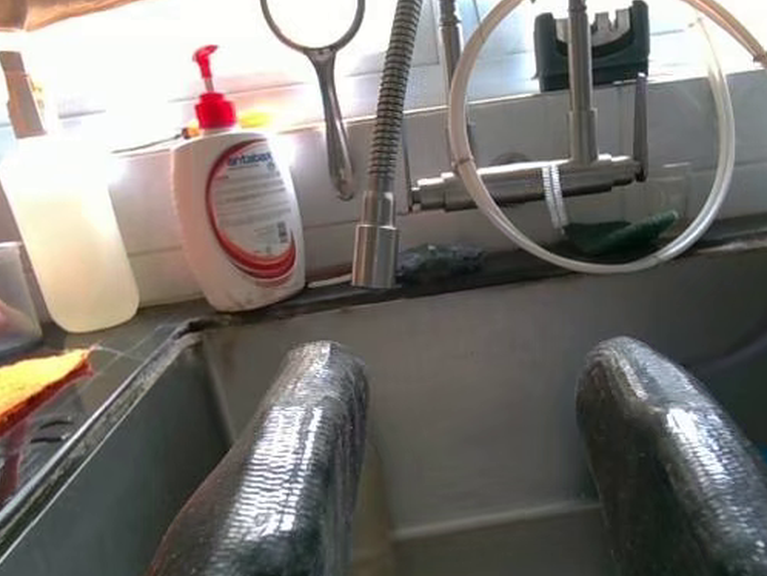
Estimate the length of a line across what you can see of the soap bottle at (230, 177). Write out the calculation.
True size ≈ 19.1 cm
Edges: (202, 48), (258, 307)
Size in pixels = √((258 - 202)² + (307 - 48)²) = 265 px
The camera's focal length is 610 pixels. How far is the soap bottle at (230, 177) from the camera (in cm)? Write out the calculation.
Depth = focal length · true size / size in pixels = 610 · 19.1 / 265 = 44.0 cm
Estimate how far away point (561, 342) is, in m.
0.503
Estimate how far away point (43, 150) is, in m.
0.443
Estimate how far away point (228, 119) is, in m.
0.453
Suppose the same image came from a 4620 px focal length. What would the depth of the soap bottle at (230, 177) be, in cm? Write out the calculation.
Depth = focal length · true size / size in pixels = 4620 · 19.1 / 265 = 333.0 cm
